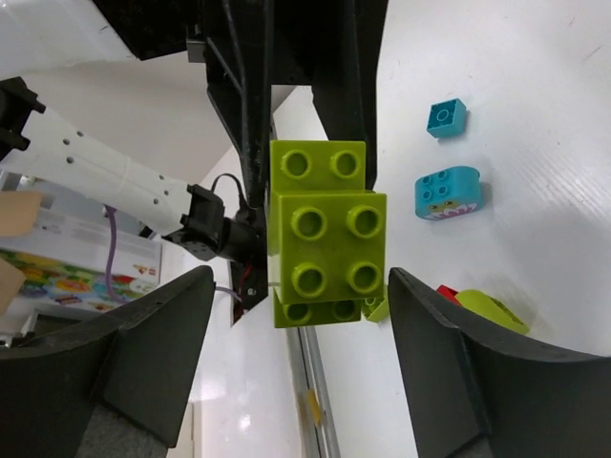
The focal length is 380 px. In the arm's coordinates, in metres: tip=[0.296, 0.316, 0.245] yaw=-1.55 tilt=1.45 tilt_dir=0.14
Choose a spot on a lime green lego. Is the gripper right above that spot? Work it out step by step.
Lime green lego: pixel (327, 223)
Where the gripper would land: (512, 357)
Gap right in the image ≈ 0.041 m, ignoring height (the point only appears left of the landing spot because of the viewpoint)
Gap up in the image ≈ -0.006 m, ignoring height (the point only appears above the landing spot because of the viewpoint)
Image right, in the arm's axes = (cos(yaw), sin(yaw)) = (cos(-1.55), sin(-1.55)) = (0.021, -1.000)
Image up, in the arm's axes = (-sin(yaw), cos(yaw)) = (1.000, 0.021)
Move = gap right × image right + gap up × image up = 0.041 × (0.021, -1.000) + (-0.006) × (1.000, 0.021) = (-0.005, -0.041) m
New position = tip + move = (0.296, 0.316) + (-0.005, -0.041) = (0.291, 0.275) m
Distance to move = √((-0.005)² + (-0.041)²) = 0.041 m
Lined up (within 0.02 m)? 0.041 ≥ 0.02, so no
